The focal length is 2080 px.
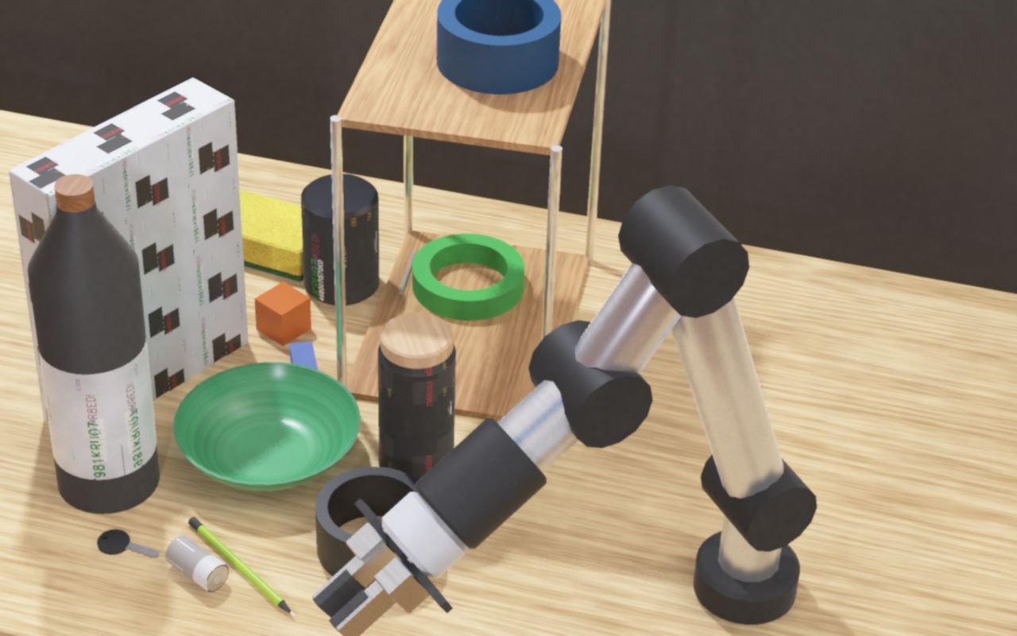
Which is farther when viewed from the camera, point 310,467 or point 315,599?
point 310,467

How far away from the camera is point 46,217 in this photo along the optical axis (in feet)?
5.566

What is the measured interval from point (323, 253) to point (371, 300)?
0.078 m

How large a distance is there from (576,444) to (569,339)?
1.196ft

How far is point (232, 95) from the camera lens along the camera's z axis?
235.1cm

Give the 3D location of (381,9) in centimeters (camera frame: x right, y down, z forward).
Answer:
(-13.6, -33.0, 223.0)

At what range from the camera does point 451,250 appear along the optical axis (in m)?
2.048

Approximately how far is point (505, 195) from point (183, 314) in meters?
0.560

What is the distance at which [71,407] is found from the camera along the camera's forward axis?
1.706 meters

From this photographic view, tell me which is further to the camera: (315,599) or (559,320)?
(559,320)

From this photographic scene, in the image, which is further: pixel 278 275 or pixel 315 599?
pixel 278 275

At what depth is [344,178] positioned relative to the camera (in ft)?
6.534

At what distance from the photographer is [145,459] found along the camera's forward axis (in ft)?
5.803

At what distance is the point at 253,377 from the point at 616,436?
0.478 meters

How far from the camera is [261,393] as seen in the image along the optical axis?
188.1cm

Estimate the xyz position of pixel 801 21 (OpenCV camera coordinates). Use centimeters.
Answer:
(29.7, -30.1, 210.5)

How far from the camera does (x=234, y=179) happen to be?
6.054 feet
